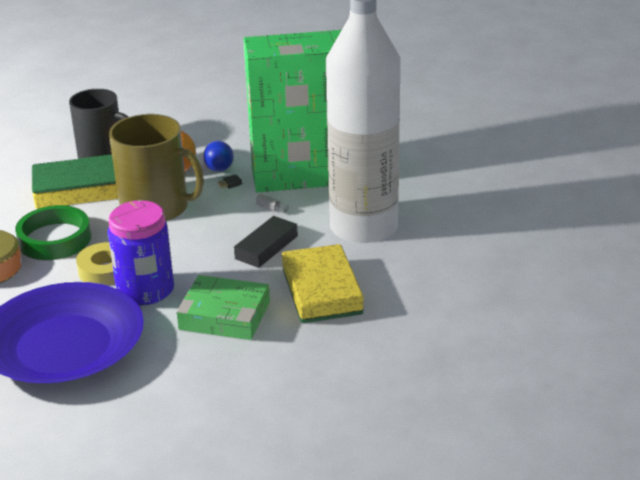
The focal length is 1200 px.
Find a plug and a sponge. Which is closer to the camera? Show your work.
Plug: at (230, 181), depth ~ 162.7 cm
Sponge: at (322, 283), depth ~ 139.5 cm
Comparison: 139.5 < 162.7
Closer: sponge
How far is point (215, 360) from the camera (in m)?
1.323
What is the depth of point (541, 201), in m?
1.583
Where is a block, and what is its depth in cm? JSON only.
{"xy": [265, 241], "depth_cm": 148.4}
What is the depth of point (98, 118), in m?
1.638
